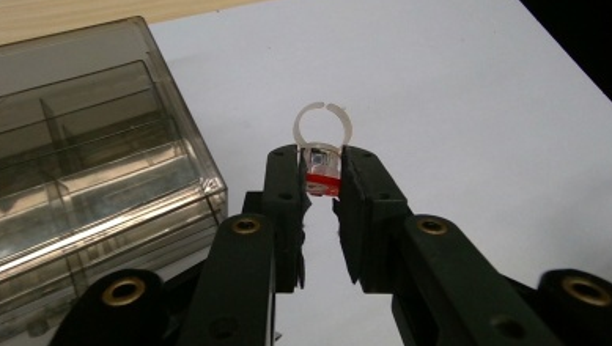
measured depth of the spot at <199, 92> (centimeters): 31.1
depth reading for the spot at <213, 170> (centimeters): 17.7
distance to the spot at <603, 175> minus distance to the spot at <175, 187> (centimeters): 19.3
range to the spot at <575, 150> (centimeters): 37.6
